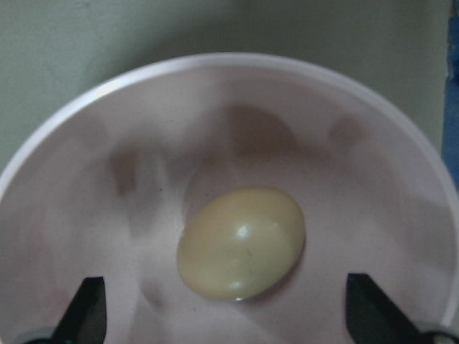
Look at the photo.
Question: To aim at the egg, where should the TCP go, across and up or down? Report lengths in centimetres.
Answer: 0.7 cm right and 1.9 cm up

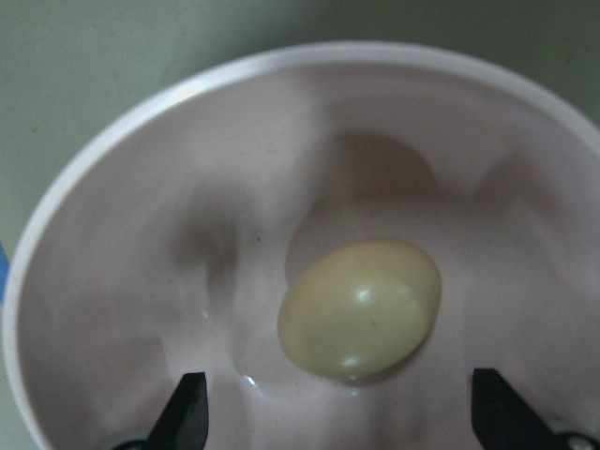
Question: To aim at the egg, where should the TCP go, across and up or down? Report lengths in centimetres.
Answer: 0.6 cm right and 3.5 cm up

